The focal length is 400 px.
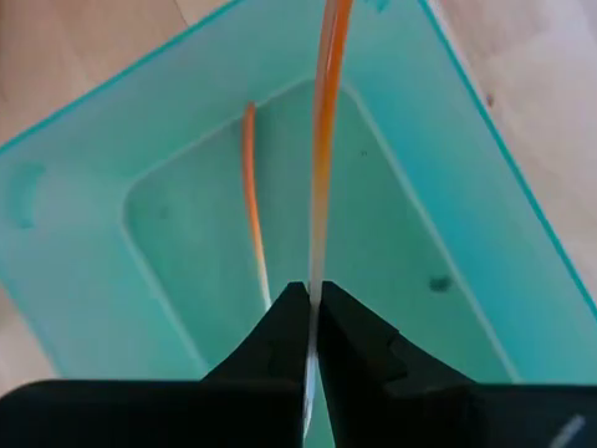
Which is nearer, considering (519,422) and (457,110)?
(519,422)

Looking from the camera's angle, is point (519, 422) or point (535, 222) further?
point (535, 222)

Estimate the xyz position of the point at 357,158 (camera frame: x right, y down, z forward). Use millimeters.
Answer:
(23, -26, 164)

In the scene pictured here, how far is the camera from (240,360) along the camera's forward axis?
63mm

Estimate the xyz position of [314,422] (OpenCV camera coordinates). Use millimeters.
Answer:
(6, 81, 164)

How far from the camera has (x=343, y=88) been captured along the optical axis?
6.39 inches

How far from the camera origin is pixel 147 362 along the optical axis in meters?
0.165

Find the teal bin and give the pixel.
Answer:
(19, 187)

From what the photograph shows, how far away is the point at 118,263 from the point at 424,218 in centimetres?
12.6

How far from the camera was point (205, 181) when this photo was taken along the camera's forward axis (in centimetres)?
16.3

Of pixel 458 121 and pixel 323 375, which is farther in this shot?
pixel 458 121

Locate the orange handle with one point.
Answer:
[312, 268]

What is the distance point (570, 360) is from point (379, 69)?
140 mm

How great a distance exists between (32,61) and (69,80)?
0.017 m

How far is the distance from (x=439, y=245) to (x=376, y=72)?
2.89 inches

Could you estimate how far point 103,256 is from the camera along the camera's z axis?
158 mm

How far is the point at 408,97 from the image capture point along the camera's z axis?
163 millimetres

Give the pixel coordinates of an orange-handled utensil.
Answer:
[323, 137]

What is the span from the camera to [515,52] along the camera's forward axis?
0.164m

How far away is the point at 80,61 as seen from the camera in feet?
0.526
